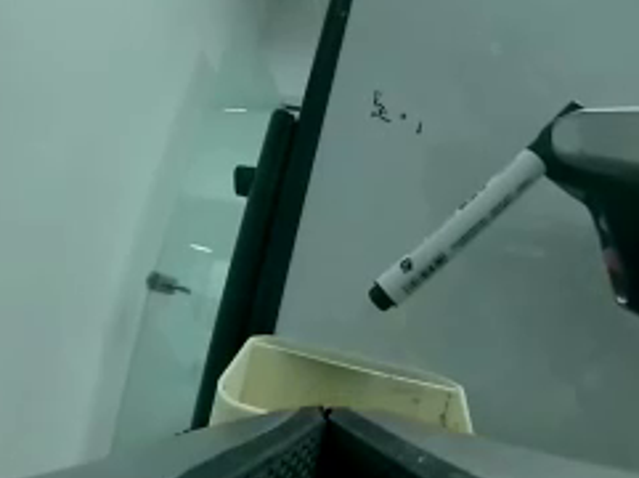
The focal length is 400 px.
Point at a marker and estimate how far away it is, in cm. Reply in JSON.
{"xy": [460, 235], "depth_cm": 18.9}
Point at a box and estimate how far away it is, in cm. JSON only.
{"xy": [364, 391], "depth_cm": 20.9}
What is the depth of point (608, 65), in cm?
32.3
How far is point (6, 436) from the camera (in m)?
1.083
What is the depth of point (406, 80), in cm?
32.7
